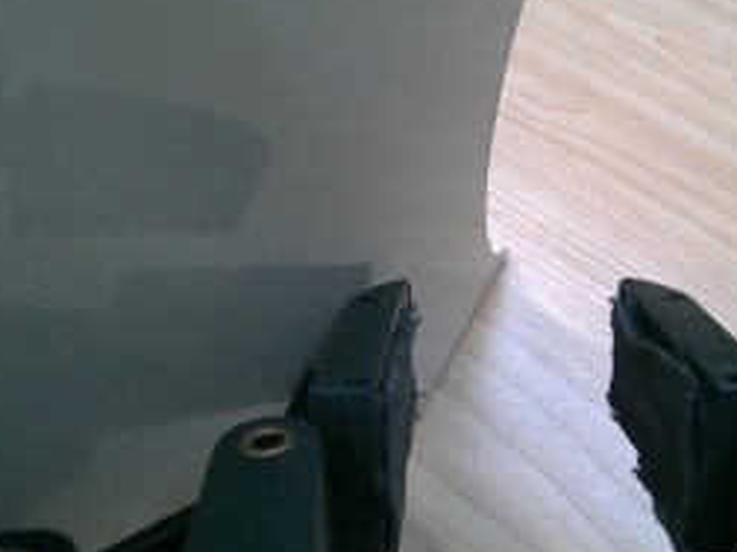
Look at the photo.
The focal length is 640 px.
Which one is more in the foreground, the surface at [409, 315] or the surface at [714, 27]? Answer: the surface at [409, 315]
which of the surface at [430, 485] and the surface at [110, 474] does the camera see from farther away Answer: the surface at [430, 485]
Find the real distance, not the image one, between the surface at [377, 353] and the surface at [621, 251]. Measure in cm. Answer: 13.7 cm
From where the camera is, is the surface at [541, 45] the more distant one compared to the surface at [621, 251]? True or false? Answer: true
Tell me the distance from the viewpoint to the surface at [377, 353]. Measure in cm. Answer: 8.4 cm
